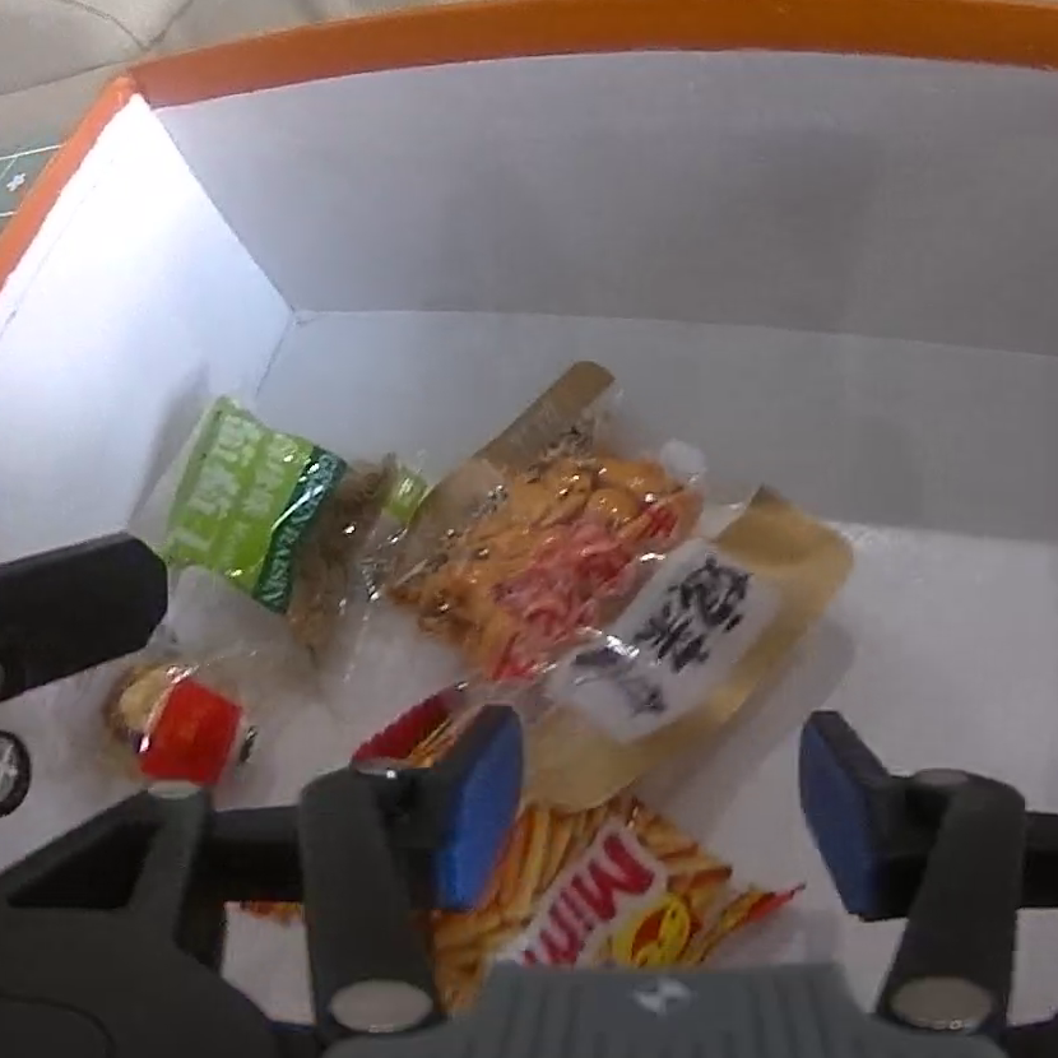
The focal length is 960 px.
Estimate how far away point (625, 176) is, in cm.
21.8
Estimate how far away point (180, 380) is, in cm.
25.2
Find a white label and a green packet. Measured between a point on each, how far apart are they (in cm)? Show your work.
White label: at (702, 609), depth: about 20.4 cm
Green packet: at (270, 511), depth: about 21.8 cm
Offset in the image plane: about 10.5 cm
Depth offset = 21.8 - 20.4 = 1.4 cm
Distance = sqrt(offset in the image plane^2 + depth offset^2) = sqrt(10.5^2 + 1.4^2) = 10.6 cm
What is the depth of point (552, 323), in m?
0.275
